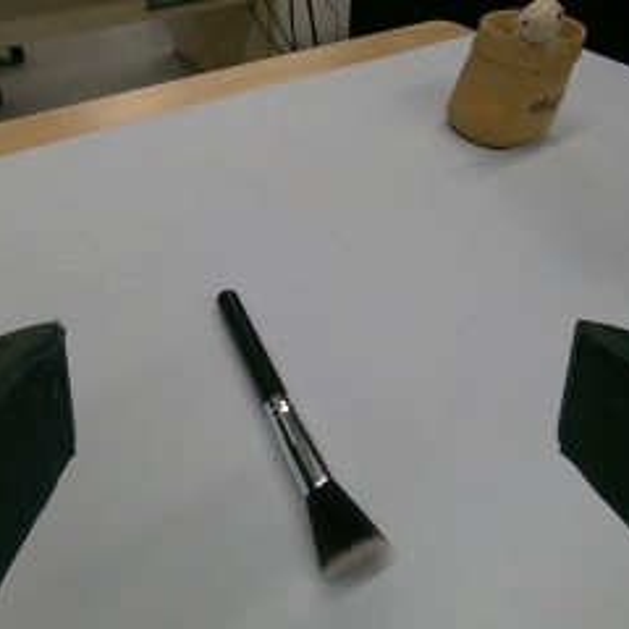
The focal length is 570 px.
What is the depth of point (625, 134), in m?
0.45
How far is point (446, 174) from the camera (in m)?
0.40
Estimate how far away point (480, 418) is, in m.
0.25
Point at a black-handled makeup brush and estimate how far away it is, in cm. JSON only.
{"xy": [352, 543], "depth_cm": 20.3}
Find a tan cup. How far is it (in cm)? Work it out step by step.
Pixel: (509, 90)
Edge pixels: (469, 58), (561, 95)
Size in the image = sqrt((561 - 469)**2 + (95 - 58)**2) = 99 px
Physical size ~ 7.2 cm
Depth = focal length * physical size / size in the image = 570 * 7.2 / 99 = 41.5 cm
